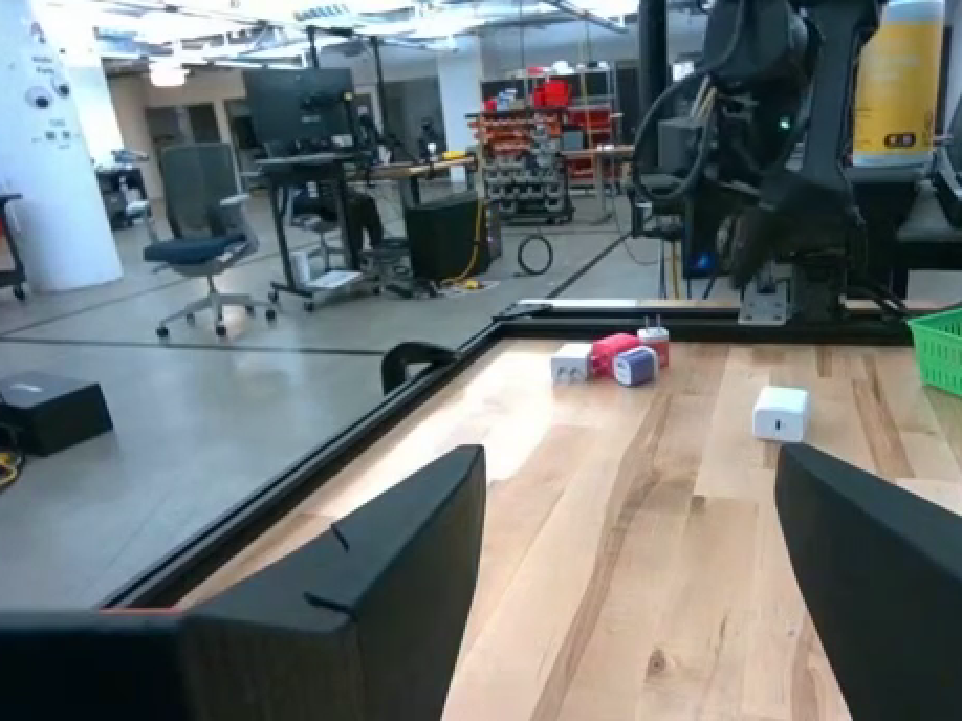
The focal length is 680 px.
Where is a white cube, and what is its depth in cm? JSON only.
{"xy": [784, 403], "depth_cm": 52.2}
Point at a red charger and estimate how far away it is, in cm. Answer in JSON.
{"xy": [621, 342], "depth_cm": 68.1}
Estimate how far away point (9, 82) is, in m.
4.461
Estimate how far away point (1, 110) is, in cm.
447.8
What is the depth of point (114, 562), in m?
1.915
